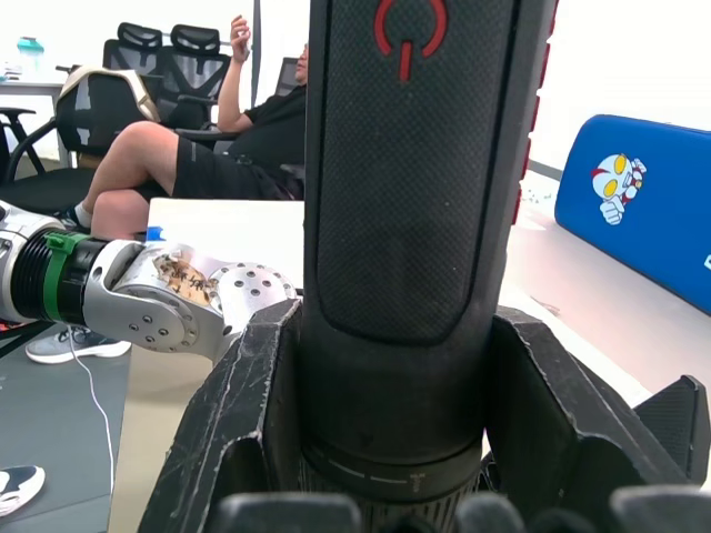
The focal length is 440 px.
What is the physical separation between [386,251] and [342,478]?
0.140 ft

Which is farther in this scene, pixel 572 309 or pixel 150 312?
pixel 572 309

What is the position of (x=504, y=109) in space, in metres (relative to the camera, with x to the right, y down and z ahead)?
(0.020, -0.021, 0.059)

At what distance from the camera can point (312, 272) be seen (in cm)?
7.0

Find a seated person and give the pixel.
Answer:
(198, 150)

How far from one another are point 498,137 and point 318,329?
0.132ft

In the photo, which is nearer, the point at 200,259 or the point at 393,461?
the point at 393,461

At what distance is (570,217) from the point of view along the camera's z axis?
0.70 meters

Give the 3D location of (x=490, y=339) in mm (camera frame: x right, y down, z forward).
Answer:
(23, 13, 77)

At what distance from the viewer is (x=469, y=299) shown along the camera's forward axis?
6.7cm

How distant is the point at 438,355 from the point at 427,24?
0.05 m

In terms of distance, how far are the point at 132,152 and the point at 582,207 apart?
1.18 meters

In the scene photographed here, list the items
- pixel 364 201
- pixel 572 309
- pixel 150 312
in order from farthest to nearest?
pixel 572 309, pixel 150 312, pixel 364 201

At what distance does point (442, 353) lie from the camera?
0.07 meters

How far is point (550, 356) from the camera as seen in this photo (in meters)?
0.07

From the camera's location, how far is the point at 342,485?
0.08 m

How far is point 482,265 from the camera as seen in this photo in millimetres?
65

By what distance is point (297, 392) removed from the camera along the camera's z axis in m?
0.08
